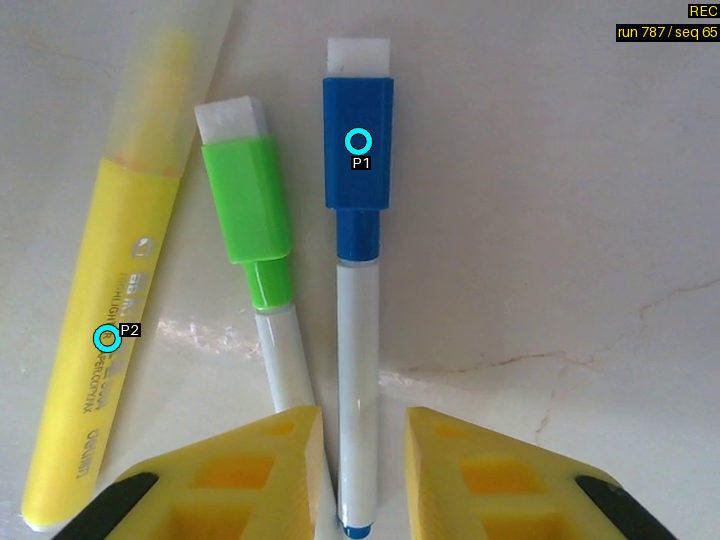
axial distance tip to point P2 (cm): 0.9
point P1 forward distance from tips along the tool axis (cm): 1.5
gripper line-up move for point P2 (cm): left: 5.6 and up: 1.6
